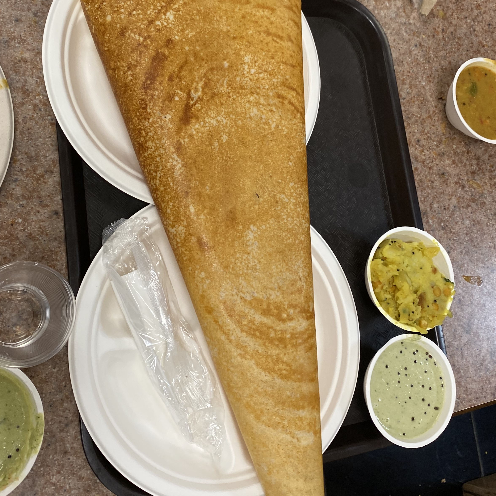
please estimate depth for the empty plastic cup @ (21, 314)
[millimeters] 454 millimeters.
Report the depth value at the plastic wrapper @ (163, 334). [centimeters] 46.2 centimeters.
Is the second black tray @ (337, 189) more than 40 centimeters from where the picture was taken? Yes.
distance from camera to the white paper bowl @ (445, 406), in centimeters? 51.5 centimeters.
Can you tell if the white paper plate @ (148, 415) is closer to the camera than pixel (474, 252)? Yes.
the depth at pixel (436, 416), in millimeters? 514 millimeters.
